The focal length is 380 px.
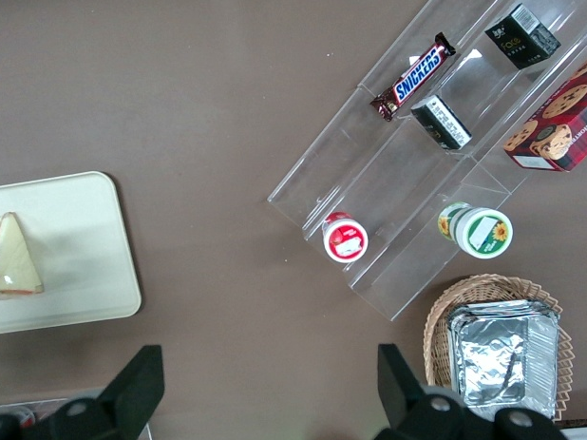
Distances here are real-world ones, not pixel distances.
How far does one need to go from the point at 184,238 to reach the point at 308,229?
0.208 m

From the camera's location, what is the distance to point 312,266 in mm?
635

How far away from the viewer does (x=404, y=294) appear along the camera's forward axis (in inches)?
24.18

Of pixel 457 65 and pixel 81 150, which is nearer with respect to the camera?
pixel 457 65

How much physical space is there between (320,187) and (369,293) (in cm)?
19.7

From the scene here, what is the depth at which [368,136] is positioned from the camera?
0.591m

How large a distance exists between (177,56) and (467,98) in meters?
0.446

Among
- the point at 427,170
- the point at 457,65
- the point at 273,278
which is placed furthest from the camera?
the point at 273,278

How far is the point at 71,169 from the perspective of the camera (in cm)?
61.6

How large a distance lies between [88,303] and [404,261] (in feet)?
1.784

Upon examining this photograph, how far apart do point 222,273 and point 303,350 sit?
0.197 m

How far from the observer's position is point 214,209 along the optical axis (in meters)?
0.623

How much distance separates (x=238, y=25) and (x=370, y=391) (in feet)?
2.120

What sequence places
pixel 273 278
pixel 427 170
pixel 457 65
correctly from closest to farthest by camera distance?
pixel 457 65 → pixel 427 170 → pixel 273 278

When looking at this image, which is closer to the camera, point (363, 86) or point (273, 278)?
point (363, 86)

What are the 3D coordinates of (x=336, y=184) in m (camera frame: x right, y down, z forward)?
(0.070, -0.057, 0.608)

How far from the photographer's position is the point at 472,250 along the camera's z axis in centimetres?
39.4

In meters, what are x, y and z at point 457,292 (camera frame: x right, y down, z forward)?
(0.259, 0.114, 0.596)

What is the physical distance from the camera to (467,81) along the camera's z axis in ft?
1.856

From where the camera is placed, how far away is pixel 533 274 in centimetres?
63.2

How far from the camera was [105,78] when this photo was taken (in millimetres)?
587

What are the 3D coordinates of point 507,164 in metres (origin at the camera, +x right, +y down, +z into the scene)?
(0.318, -0.082, 0.559)
